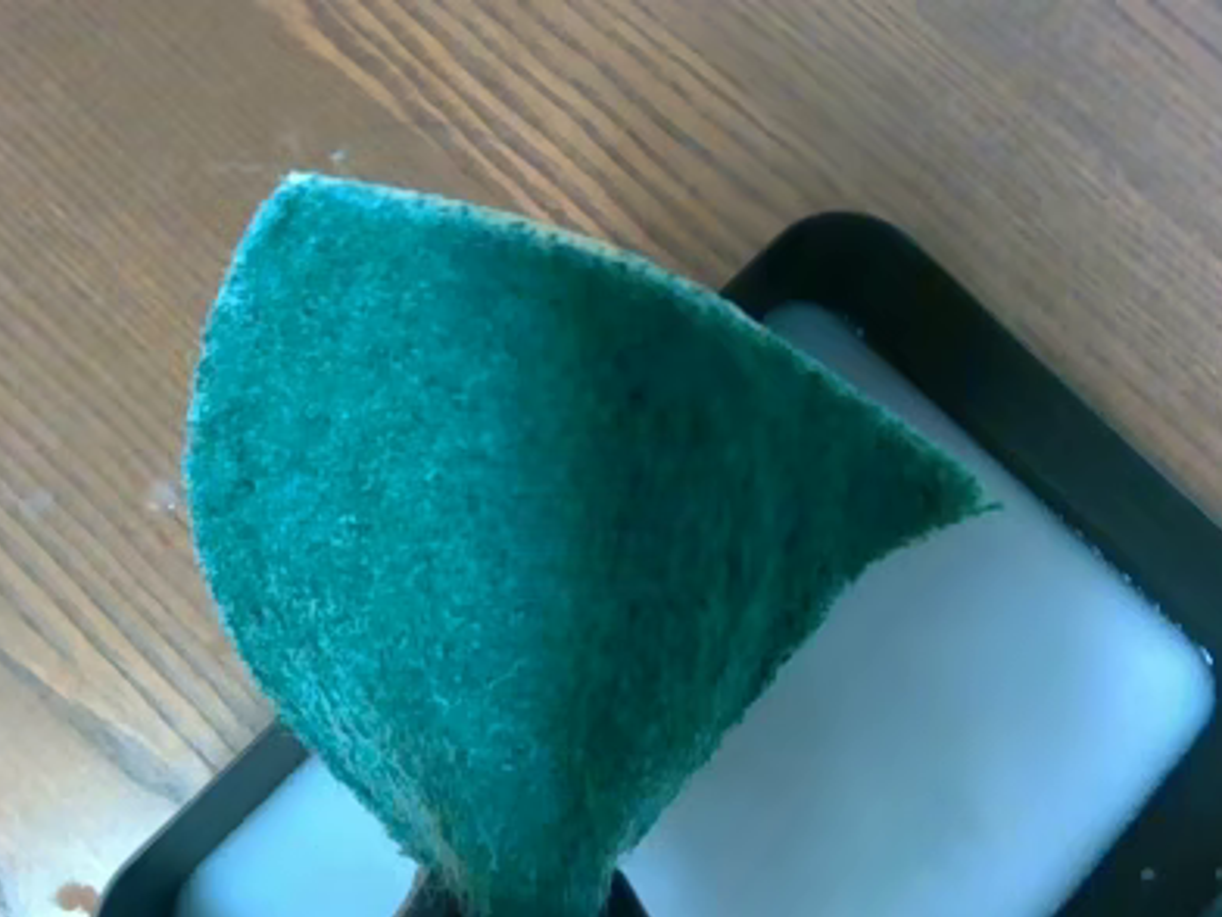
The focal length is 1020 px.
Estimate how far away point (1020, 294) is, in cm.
30.4
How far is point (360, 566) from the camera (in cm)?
8.1
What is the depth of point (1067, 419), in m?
0.268
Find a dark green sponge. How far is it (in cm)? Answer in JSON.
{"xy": [550, 494], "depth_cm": 8.0}
